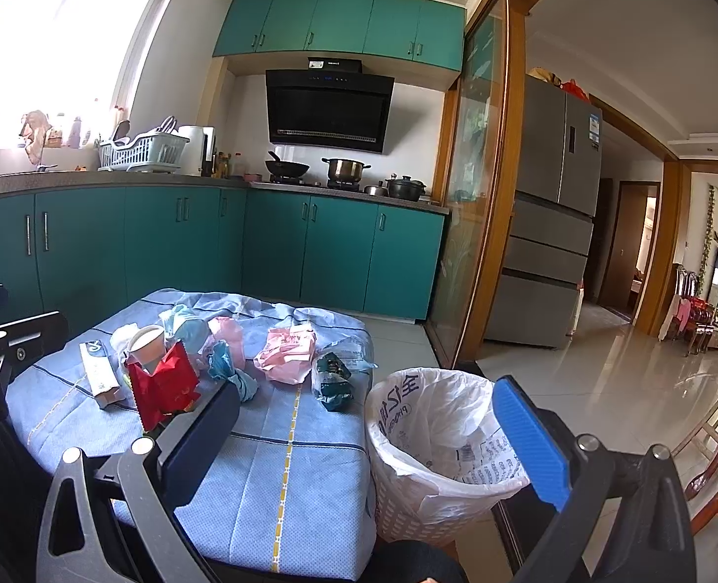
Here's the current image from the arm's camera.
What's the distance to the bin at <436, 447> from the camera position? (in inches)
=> Close to 19.7 in.
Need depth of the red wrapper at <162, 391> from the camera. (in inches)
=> Maybe 9.3 in.
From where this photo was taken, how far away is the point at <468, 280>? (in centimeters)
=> Approximately 133.6 cm.
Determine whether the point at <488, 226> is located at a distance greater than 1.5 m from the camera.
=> no
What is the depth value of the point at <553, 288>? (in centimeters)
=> 169.0 cm or so.
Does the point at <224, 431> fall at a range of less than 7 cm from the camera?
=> no
